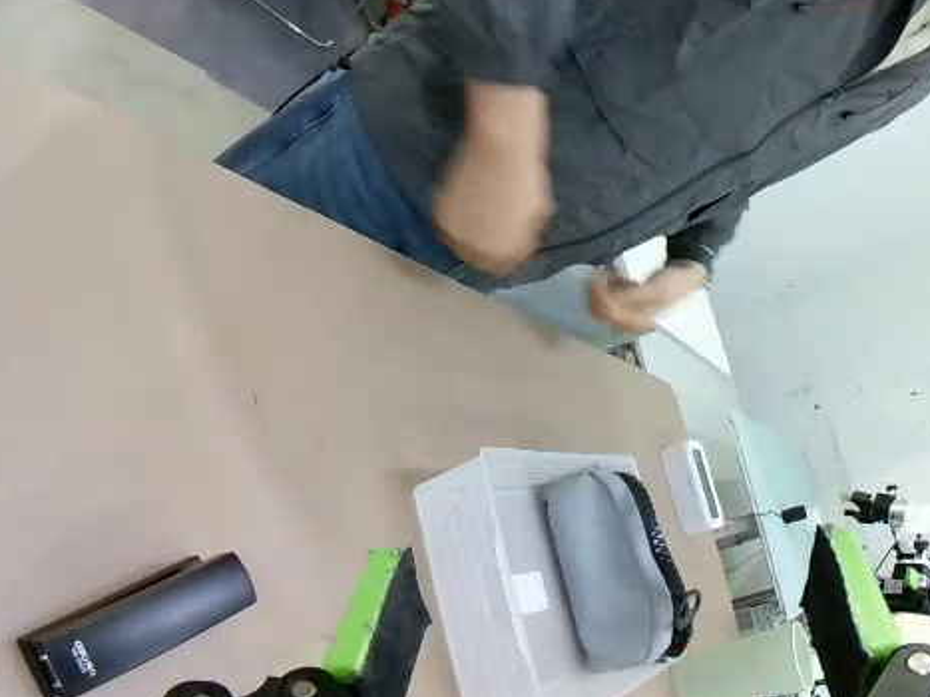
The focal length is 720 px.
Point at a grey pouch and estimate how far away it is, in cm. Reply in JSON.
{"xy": [632, 604], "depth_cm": 62.2}
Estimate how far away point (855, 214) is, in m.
3.327
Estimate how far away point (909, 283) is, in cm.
347.6
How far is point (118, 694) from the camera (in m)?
0.270
